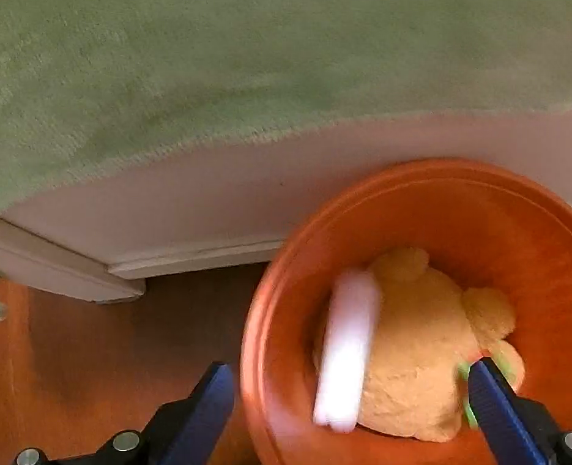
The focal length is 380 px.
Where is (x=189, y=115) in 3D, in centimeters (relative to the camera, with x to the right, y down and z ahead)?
(-3.4, -4.1, 12.5)

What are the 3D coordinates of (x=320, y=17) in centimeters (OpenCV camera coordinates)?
(0.7, -5.7, 8.8)

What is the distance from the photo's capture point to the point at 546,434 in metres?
0.06

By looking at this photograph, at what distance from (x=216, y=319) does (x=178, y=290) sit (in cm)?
6.2

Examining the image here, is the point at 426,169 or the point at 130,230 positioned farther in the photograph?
the point at 130,230

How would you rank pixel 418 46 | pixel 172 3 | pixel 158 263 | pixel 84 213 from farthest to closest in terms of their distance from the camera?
pixel 158 263 > pixel 84 213 > pixel 418 46 > pixel 172 3

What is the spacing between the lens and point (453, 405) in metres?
0.28

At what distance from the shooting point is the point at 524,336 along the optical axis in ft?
0.90

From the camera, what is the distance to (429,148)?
0.19 meters

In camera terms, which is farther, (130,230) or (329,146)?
(130,230)

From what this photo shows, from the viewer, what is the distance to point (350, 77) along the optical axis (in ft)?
0.37

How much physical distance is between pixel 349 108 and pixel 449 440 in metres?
0.30

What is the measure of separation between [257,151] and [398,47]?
0.09m

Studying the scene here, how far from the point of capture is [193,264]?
381 mm

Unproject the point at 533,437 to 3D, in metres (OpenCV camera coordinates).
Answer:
(0.054, 0.046, 0.061)

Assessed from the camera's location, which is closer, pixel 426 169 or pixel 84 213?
pixel 426 169

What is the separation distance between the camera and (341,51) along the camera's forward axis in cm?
10.2

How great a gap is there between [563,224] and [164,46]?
0.750 feet

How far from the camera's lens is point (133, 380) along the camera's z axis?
0.44 metres

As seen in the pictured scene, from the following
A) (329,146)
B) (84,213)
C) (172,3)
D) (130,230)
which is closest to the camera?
(172,3)

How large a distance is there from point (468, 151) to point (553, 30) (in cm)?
11.1

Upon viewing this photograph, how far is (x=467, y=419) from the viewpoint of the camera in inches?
10.96

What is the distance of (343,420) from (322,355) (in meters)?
0.06
